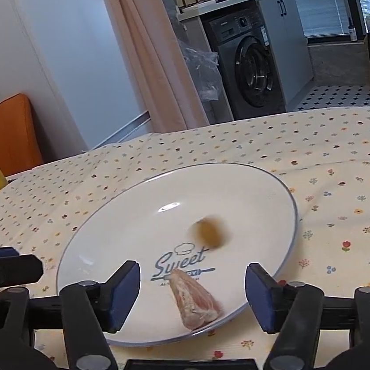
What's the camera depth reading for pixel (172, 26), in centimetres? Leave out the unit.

125.4

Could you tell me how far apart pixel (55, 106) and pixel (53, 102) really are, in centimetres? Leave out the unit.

1.6

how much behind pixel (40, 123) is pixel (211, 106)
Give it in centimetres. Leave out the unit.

40.4

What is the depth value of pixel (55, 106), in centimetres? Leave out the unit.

108.4

